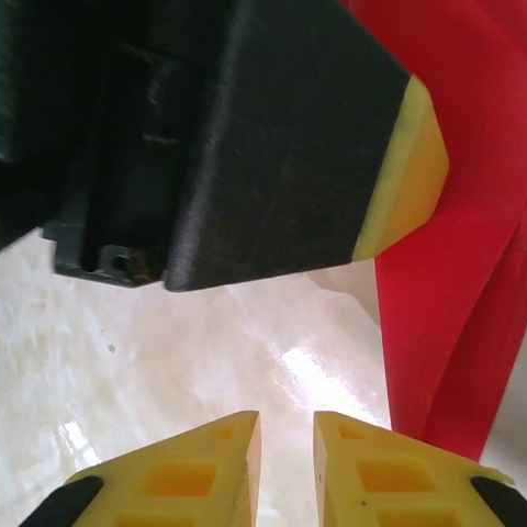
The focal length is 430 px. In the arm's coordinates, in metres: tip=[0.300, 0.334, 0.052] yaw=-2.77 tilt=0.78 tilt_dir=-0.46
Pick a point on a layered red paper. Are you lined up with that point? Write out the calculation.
Layered red paper: pixel (499, 63)
Going straight down, the gripper lands at: (360, 400)
Offset right in the image ≈ 0.042 m
Offset up in the image ≈ 0.086 m
Image right, in the arm's axes = (cos(yaw), sin(yaw)) = (cos(-2.77), sin(-2.77)) = (-0.932, -0.363)
Image up, in the arm's axes = (-sin(yaw), cos(yaw)) = (0.363, -0.932)
Move = offset right × image right + offset up × image up = 0.042 × (-0.932, -0.363) + 0.086 × (0.363, -0.932) = (-0.008, -0.095) m
Target = tip + move = (0.300, 0.334) + (-0.008, -0.095) = (0.292, 0.239) m
Distance to move = √((-0.008)² + (-0.095)²) = 0.095 m
Lined up (within 0.02 m)? 0.095 ≥ 0.02, so no
